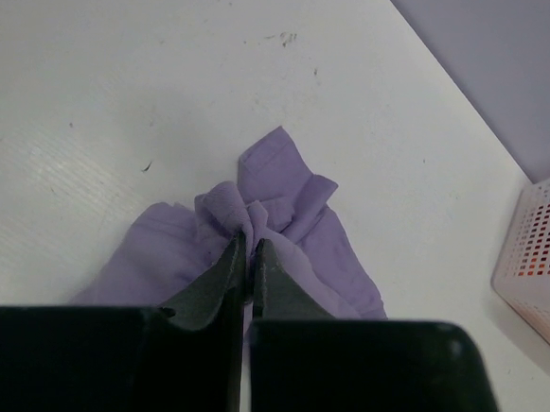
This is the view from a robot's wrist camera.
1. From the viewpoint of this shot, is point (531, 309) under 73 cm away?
yes
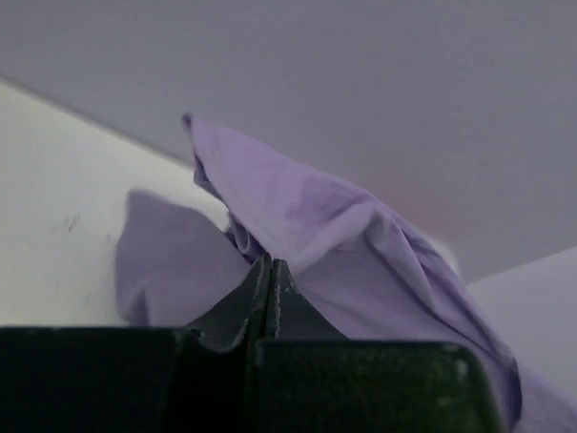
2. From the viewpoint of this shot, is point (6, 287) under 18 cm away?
no
